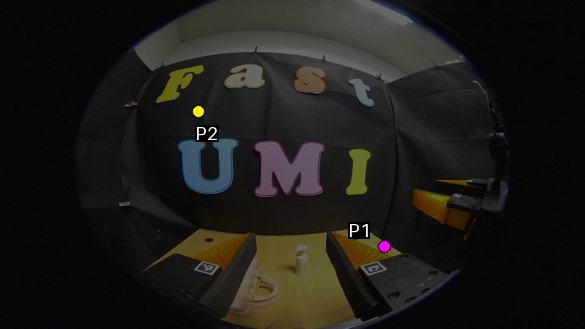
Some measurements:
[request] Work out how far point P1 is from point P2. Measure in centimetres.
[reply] 137.1 cm
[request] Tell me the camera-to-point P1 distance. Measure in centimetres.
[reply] 60.3 cm
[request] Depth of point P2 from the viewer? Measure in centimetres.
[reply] 65.9 cm
